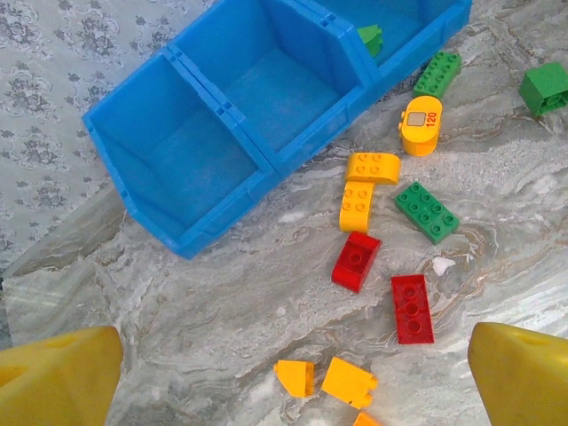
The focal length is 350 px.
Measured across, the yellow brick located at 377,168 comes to 3 centimetres.
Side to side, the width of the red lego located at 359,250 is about 3 centimetres.
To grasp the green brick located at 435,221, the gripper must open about 3 centimetres.
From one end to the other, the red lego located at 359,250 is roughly 6 centimetres.
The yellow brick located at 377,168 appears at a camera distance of 40 centimetres.
